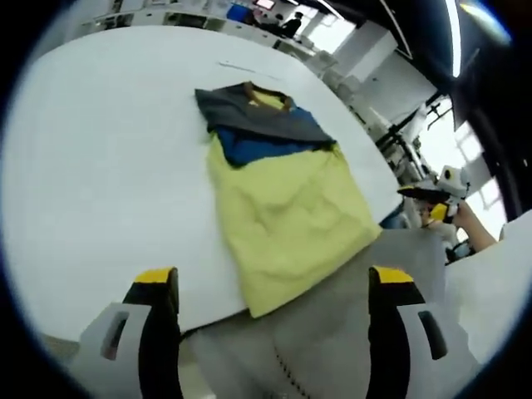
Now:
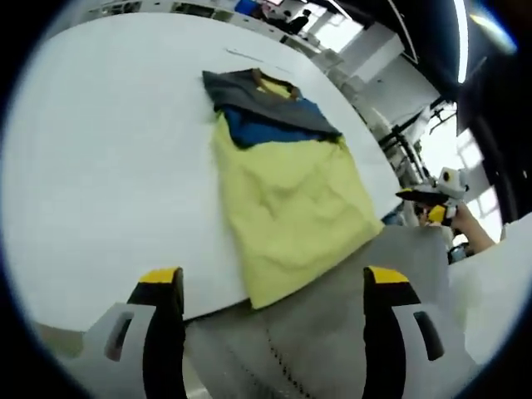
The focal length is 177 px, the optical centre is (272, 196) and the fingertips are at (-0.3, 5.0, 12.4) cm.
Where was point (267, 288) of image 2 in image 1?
[264, 298]
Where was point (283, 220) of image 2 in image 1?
[278, 235]
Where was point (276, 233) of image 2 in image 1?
[272, 248]
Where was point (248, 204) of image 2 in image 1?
[243, 225]
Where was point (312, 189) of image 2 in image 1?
[307, 199]
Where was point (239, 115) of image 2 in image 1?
[232, 135]
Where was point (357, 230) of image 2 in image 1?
[354, 237]
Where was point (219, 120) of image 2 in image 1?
[213, 141]
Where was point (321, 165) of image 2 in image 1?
[316, 175]
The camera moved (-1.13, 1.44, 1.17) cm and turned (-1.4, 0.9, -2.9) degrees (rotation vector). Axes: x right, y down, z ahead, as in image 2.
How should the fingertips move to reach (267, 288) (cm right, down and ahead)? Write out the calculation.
In image 1: (264, 298)
Lens distortion: too large to triangulate
Estimated depth ≈ 15.2 cm
Right of the camera ≈ -0.5 cm
Down from the camera ≈ 8.8 cm
From the fingertips = (right, down, depth) − fingertips = (-0.5, 8.8, 15.2) − (-0.3, 5.0, 12.4) = (-0.2, 3.8, 2.8) cm
Is that point where the fingertips would close? no
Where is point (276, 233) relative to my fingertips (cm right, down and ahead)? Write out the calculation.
In image 1: (272, 248)
Lens distortion: small
Corrected for the turn = (272, 248) rotated by (1.4, -0.9, 2.9) degrees = (267, 243)
Shift in y = 243 − 233 = 10 px
Pixels from centre = 243 − 196 = 47 px
Depth = (focal length × move down − pixels from centre × move ahead) ÷ shift = (177 × 1.44 − 47 × 1.17) ÷ 10 = (254.88 − 54.99) ÷ 10 = 199.89 ÷ 10 = 20.0 cm
Right of the camera = (x − centre x) × depth ÷ focal length = (276 − 272) × 20.0 ÷ 177 = 0.5 cm
Down from the camera = (y − centre y) × depth ÷ focal length = (233 − 196) × 20.0 ÷ 177 = 4.2 cm
From the fingertips = (right, down, depth) − fingertips = (0.5, 4.2, 20.0) − (-0.3, 5.0, 12.4) = (0.8, -0.8, 7.6) cm
Is that point where the fingertips would close? no
